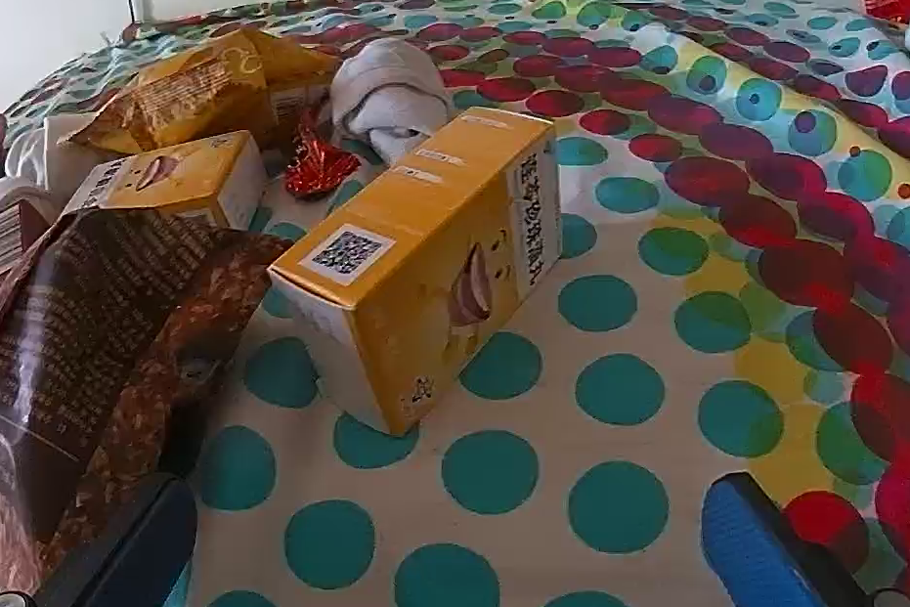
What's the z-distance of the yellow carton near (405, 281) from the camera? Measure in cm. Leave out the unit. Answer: 13.4
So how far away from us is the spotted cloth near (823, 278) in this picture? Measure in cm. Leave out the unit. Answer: 17.2
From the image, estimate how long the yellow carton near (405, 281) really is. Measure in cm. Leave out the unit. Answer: 8.9
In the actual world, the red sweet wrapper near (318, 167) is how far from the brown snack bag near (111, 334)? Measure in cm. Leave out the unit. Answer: 12.7
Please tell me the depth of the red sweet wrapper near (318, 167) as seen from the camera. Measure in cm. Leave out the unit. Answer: 23.8
